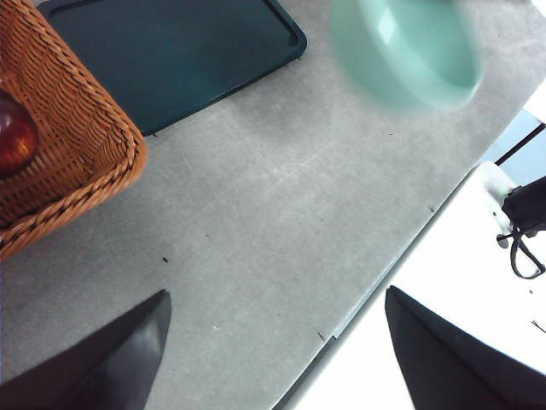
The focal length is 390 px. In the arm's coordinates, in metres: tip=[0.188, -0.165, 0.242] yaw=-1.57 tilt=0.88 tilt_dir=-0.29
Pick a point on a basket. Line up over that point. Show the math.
Basket: pixel (77, 145)
Going straight down, the gripper lands at: (192, 363)
Offset right in the picture ≈ -0.115 m
Offset up in the picture ≈ 0.165 m
Picture right, in the arm's axes = (cos(yaw), sin(yaw)) = (cos(-1.57), sin(-1.57)) = (0.001, -1.000)
Picture up, in the arm's axes = (-sin(yaw), cos(yaw)) = (1.000, 0.001)
Move = offset right * picture right + offset up * picture up = -0.115 * (0.001, -1.000) + 0.165 * (1.000, 0.001) = (0.165, 0.115) m
New position = tip + move = (0.188, -0.165) + (0.165, 0.115) = (0.353, -0.050) m
Distance to move = sqrt(0.165^2 + 0.115^2) = 0.201 m
Lined up to begin with (within 0.02 m)? 0.201 >= 0.02, so no
